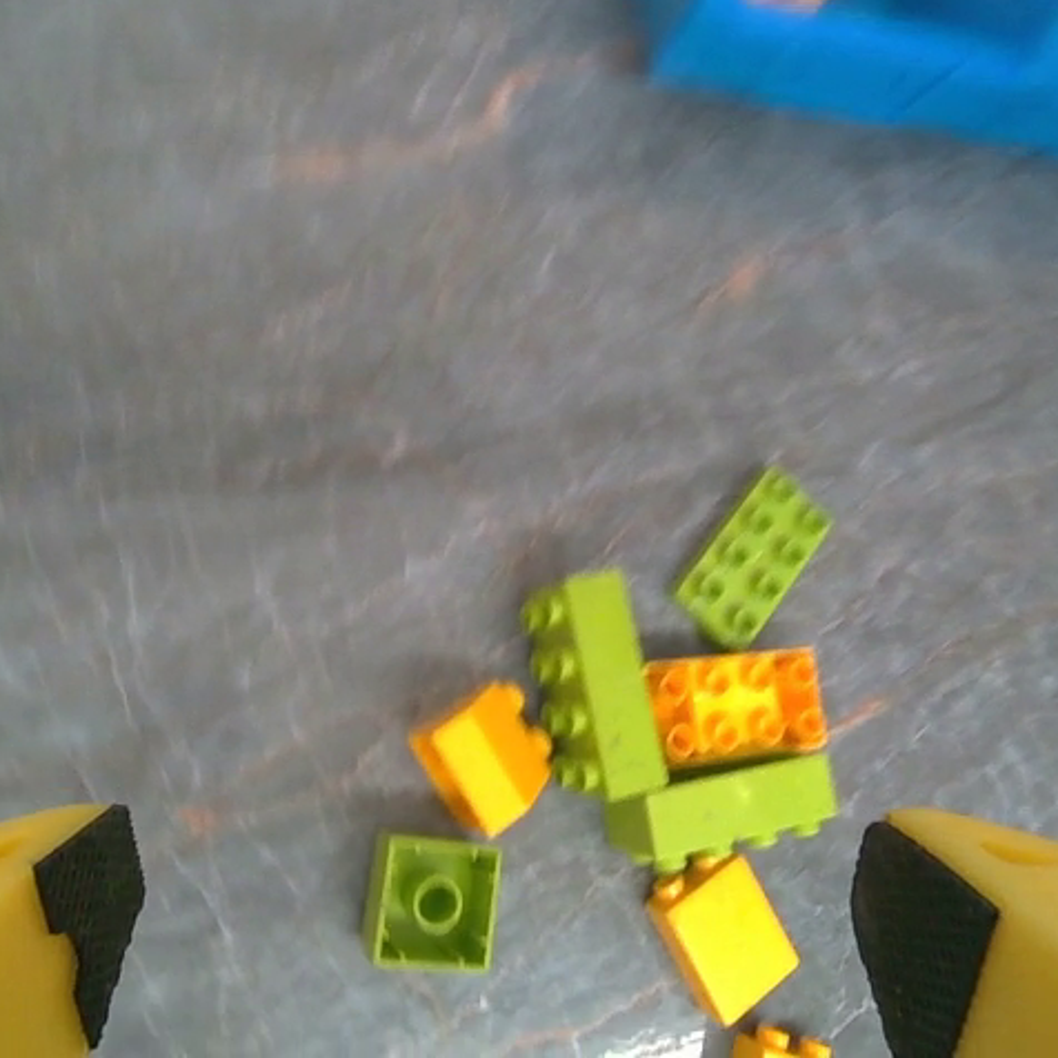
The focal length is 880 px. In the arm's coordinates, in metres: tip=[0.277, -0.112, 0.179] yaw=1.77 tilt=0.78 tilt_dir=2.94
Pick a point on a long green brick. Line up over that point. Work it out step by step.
Long green brick: at (599, 683)
Where the gripper would land: (293, 789)
Error right in the image ≈ 0.080 m
Error up in the image ≈ 0.029 m
Image right, in the arm's axes = (cos(yaw), sin(yaw)) = (cos(1.77), sin(1.77)) = (-0.198, 0.980)
Image up, in the arm's axes = (-sin(yaw), cos(yaw)) = (-0.980, -0.198)
Move = error right × image right + error up × image up = 0.080 × (-0.198, 0.980) + 0.029 × (-0.980, -0.198) = (-0.044, 0.073) m
Goal = tip + move = (0.277, -0.112) + (-0.044, 0.073) = (0.233, -0.039) m
Length of the move = √((-0.044)² + 0.073²) = 0.085 m
Lined up to begin with (within 0.02 m)? 0.085 ≥ 0.02, so no
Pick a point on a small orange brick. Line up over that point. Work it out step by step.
Small orange brick: at (481, 754)
Where the gripper would land: (293, 789)
Error right in the image ≈ 0.046 m
Error up in the image ≈ 0.009 m
Image right, in the arm's axes = (cos(yaw), sin(yaw)) = (cos(1.77), sin(1.77)) = (-0.198, 0.980)
Image up, in the arm's axes = (-sin(yaw), cos(yaw)) = (-0.980, -0.198)
Move = error right × image right + error up × image up = 0.046 × (-0.198, 0.980) + 0.009 × (-0.980, -0.198) = (-0.018, 0.043) m
Goal = tip + move = (0.277, -0.112) + (-0.018, 0.043) = (0.259, -0.069) m
Length of the move = √((-0.018)² + 0.043²) = 0.047 m
Lined up to begin with (within 0.02 m)? 0.047 ≥ 0.02, so no
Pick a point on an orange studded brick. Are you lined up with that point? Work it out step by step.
Orange studded brick: at (736, 703)
Where the gripper would land: (293, 789)
Error right in the image ≈ 0.134 m
Error up in the image ≈ 0.024 m
Image right, in the arm's axes = (cos(yaw), sin(yaw)) = (cos(1.77), sin(1.77)) = (-0.198, 0.980)
Image up, in the arm's axes = (-sin(yaw), cos(yaw)) = (-0.980, -0.198)
Move = error right × image right + error up × image up = 0.134 × (-0.198, 0.980) + 0.024 × (-0.980, -0.198) = (-0.050, 0.127) m
Goal = tip + move = (0.277, -0.112) + (-0.050, 0.127) = (0.227, 0.015) m
Length of the move = √((-0.050)² + 0.127²) = 0.136 m
Lined up (within 0.02 m)? 0.136 ≥ 0.02, so no
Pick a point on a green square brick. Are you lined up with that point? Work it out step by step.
Green square brick: at (434, 899)
Where the gripper would land: (293, 789)
Error right in the image ≈ 0.038 m
Error up in the image ≈ -0.029 m
Image right, in the arm's axes = (cos(yaw), sin(yaw)) = (cos(1.77), sin(1.77)) = (-0.198, 0.980)
Image up, in the arm's axes = (-sin(yaw), cos(yaw)) = (-0.980, -0.198)
Move = error right × image right + error up × image up = 0.038 × (-0.198, 0.980) + (-0.029) × (-0.980, -0.198) = (0.021, 0.043) m
Goal = tip + move = (0.277, -0.112) + (0.021, 0.043) = (0.298, -0.069) m
Length of the move = √(0.021² + 0.043²) = 0.048 m
Lined up (within 0.02 m)? 0.048 ≥ 0.02, so no
